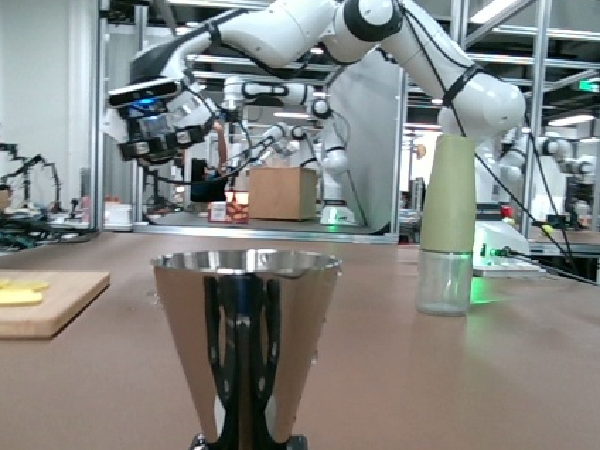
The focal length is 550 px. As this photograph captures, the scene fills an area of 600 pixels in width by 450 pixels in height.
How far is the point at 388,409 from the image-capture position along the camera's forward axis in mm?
376

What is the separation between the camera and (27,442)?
0.295m

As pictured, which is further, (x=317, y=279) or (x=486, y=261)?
(x=486, y=261)

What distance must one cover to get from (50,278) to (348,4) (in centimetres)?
66.0

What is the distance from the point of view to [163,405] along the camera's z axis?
1.186 feet

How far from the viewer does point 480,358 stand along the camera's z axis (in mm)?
519

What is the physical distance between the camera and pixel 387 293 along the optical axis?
87.8cm

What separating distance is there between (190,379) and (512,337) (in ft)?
1.849

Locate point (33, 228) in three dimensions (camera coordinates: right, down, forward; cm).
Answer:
(-76.2, 1.1, 154.2)

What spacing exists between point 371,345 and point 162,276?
451 mm

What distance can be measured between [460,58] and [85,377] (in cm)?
88.0

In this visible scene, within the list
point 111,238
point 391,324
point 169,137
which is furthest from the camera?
point 111,238

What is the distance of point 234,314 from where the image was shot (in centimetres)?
11.3

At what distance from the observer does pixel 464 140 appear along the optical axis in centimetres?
72.1

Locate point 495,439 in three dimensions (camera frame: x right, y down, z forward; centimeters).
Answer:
(12.1, 13.3, 33.4)

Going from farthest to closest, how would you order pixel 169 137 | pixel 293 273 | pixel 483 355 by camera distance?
pixel 169 137, pixel 483 355, pixel 293 273

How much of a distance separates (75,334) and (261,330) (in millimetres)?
475

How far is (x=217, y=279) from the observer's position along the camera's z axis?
11.4cm

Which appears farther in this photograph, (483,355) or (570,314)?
(570,314)

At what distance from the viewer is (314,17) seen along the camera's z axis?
96.9cm

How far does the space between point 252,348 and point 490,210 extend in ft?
3.764

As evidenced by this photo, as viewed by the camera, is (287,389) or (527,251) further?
(527,251)

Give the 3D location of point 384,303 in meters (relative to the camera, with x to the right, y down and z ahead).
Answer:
(0.121, 0.114, 0.791)
